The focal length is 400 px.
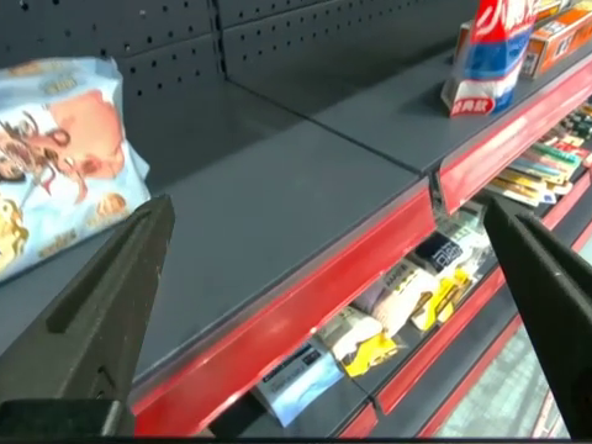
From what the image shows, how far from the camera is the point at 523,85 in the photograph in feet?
1.469

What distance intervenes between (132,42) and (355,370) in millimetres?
544

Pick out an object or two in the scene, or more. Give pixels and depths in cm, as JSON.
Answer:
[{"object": "grey shelf board", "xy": [276, 185], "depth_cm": 33.3}, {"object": "similar light blue pack", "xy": [14, 173], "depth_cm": 23.5}]

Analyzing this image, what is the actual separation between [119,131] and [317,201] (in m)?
0.148

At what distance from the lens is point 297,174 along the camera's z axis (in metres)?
0.343

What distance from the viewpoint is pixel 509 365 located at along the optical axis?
1130 millimetres

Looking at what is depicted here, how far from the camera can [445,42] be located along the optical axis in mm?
566

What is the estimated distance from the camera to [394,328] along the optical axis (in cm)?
65.9

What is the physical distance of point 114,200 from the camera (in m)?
0.286

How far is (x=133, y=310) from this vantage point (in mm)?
100

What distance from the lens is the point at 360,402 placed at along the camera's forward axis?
606 mm

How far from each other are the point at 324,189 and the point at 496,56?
202mm

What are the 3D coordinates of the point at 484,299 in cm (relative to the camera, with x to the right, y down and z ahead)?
(35.7, 14.7, 76.0)

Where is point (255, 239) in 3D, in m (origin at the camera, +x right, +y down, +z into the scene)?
(-0.029, 0.013, 0.287)

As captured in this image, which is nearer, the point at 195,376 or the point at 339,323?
the point at 195,376

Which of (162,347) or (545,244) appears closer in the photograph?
(545,244)

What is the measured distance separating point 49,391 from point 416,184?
296 mm
